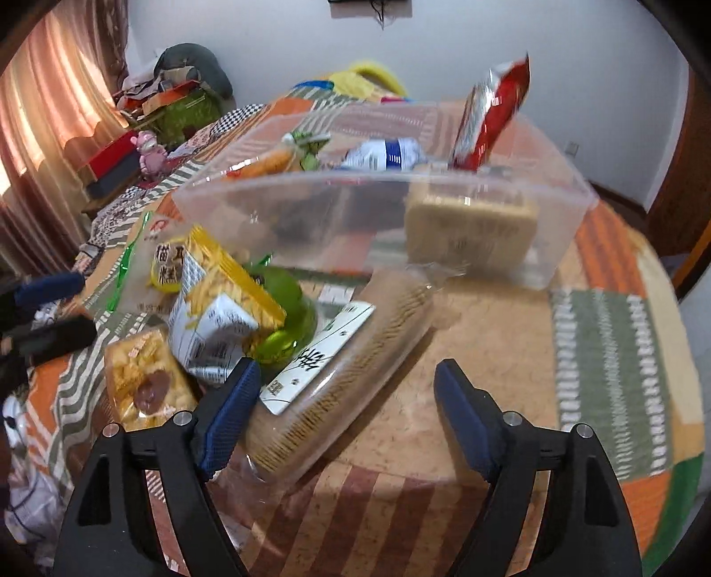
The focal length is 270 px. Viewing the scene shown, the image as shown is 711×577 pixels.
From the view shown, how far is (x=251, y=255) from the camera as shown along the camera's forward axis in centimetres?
17.7

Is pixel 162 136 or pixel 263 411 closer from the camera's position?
pixel 263 411

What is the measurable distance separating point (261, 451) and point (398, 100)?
2.709ft

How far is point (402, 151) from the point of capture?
0.164m

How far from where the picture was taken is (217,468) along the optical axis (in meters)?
0.061

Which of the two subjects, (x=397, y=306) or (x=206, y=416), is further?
(x=397, y=306)

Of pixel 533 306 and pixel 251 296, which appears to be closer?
pixel 251 296

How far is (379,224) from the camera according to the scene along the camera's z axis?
0.441 ft

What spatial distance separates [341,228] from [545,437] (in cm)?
13.0

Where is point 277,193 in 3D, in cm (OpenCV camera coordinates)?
(-3.5, -5.1, 12.8)

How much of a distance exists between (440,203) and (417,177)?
1.7cm

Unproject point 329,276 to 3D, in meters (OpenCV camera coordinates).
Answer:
(-0.011, -0.012, 0.170)

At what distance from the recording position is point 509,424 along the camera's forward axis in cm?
6.4

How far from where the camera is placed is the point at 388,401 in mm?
112

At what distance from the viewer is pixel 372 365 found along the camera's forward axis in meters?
0.097

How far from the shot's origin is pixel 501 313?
5.23 inches

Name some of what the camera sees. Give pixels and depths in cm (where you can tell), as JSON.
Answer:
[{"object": "clear plastic bin", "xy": [550, 247]}, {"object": "red packet", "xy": [493, 116], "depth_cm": 12.0}, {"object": "cookie packet", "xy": [142, 377], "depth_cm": 10.6}, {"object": "yellow packet", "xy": [231, 284], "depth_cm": 10.1}, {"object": "clear cracker sleeve", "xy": [357, 373]}, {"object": "pale cracker block", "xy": [470, 227], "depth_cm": 12.0}]

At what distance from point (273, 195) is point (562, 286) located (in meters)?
0.177
